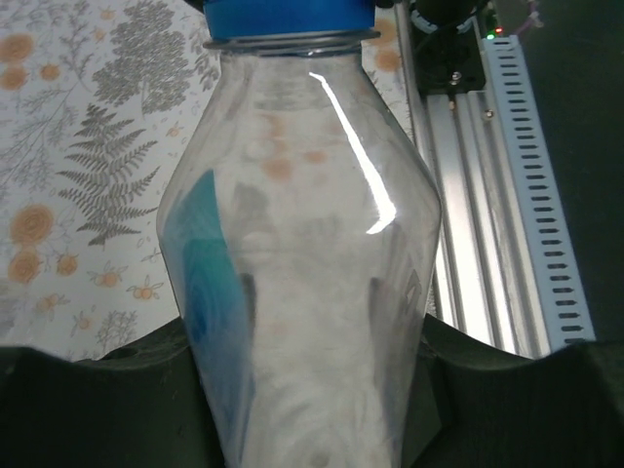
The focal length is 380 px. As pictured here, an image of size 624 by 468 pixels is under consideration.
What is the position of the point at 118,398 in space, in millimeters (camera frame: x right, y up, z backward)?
(-25, -21, -49)

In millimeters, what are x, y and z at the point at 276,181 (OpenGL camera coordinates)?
(-5, 9, -63)

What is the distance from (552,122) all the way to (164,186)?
0.397 meters

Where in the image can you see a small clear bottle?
(302,224)

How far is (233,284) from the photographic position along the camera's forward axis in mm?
65

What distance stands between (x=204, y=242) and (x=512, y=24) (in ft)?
1.641

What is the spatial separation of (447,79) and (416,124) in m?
0.058

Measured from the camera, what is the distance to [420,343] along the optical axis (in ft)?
0.270

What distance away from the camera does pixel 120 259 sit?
347 millimetres

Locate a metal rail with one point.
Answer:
(487, 214)

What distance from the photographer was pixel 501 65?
1.342 ft

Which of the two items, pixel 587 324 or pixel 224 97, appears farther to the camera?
pixel 587 324

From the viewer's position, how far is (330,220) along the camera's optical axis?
0.063 m

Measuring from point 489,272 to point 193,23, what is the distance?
0.410 metres

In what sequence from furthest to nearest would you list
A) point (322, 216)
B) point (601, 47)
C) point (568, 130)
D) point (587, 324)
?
point (601, 47) > point (568, 130) > point (587, 324) > point (322, 216)

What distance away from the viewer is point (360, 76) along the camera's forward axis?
2.51 inches

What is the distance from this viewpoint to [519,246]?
0.350 m

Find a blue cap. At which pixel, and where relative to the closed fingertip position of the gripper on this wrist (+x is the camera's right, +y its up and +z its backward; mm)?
(288,15), offset (-4, 51, 94)

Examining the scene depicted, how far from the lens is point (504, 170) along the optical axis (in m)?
0.373

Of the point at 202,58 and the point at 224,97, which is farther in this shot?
the point at 202,58
